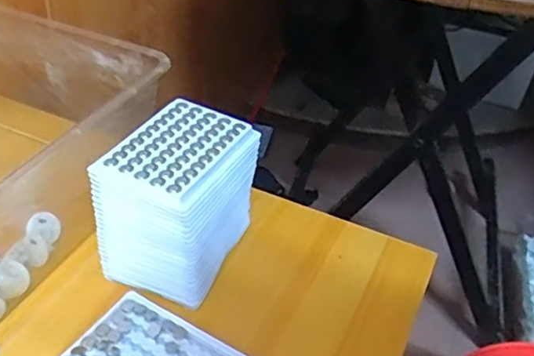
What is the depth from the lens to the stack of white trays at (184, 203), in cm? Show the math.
Edges: (181, 98), (182, 306)
Real size across the line of sight ≈ 18.7 cm
Size in pixels = √((182 − 181)² + (306 − 98)²) = 208 px
Focal length ≈ 600 px
Depth = focal length × real size / size in pixels = 600 × 18.7 / 208 = 53.9 cm
